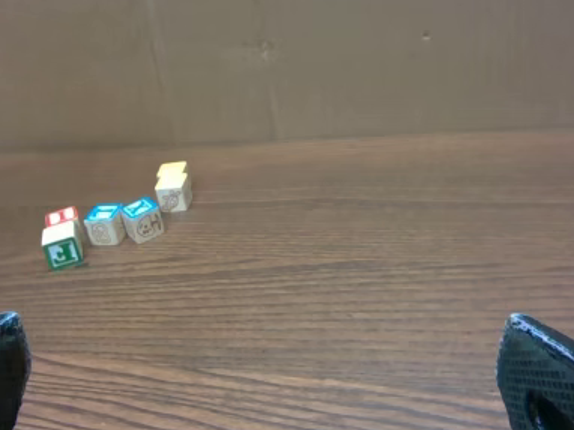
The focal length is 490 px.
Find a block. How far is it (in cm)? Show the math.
Location: (141, 211)
Endpoints: (135, 202), (150, 238)
Apparent size = sqrt((150 - 135)^2 + (238 - 202)^2) = 39 px
True size ≈ 3.8 cm
Depth = focal length * true size / apparent size = 490 * 3.8 / 39 = 47.7 cm
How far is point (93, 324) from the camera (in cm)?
38.2
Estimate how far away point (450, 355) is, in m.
0.31
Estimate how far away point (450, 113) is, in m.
0.58
